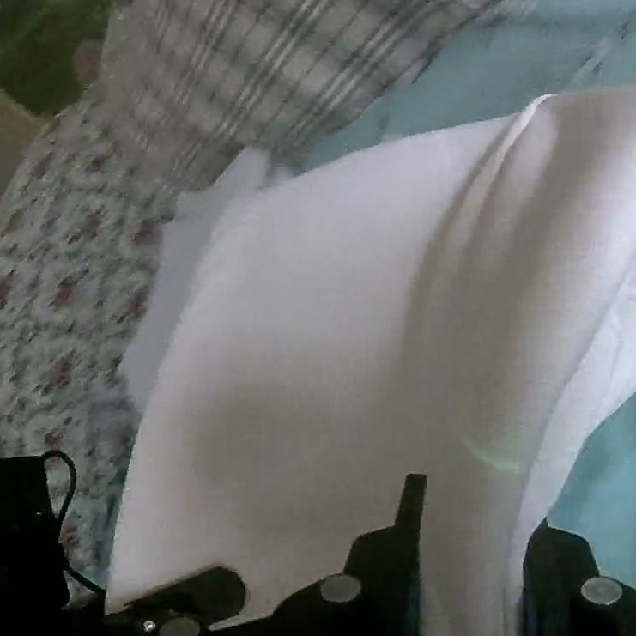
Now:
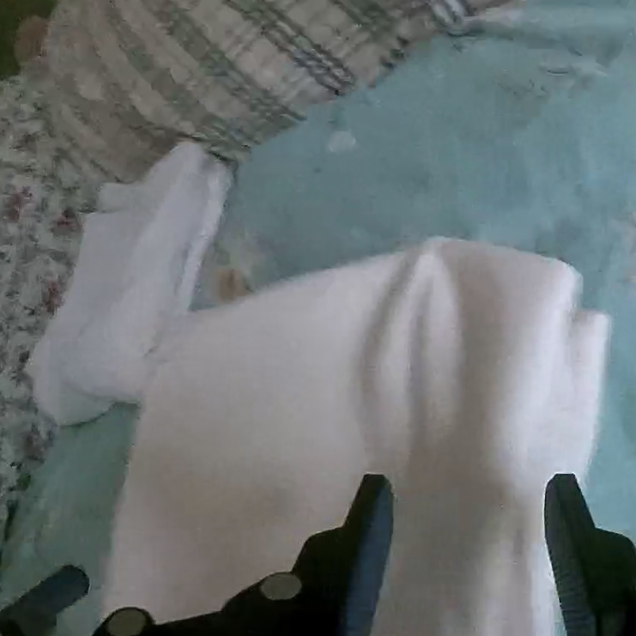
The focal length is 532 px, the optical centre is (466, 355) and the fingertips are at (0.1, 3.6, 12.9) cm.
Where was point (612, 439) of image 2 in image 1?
[615, 441]
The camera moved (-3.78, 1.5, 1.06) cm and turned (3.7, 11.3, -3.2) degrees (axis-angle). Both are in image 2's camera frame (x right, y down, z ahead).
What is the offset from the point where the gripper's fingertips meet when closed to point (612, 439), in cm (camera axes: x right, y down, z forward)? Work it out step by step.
Match in image 1: (615, 441)
Lens distortion: small
Without the rotation = (615, 441) rotated by (-3.7, -11.3, 3.2) degrees = (502, 478)
Disparity in x = 502 - 612 = -110 px
Pixels from centre = 502 - 466 = 36 px
Depth = (focal length · move right - pixels from centre · move ahead) / disparity = (532 · (-3.78) - 36 · 1.06) / (-110) = (-2010.96 - 38.16) / (-110) = -2049.12 / (-110) = 18.6 cm
Right of the camera ≈ 5.3 cm
Down from the camera ≈ 3.1 cm
Offset = (right, down, depth) - fingertips = (5.3, 3.1, 18.6) - (0.1, 3.6, 12.9) = (5.2, -0.5, 5.7) cm
Between the fingers? no
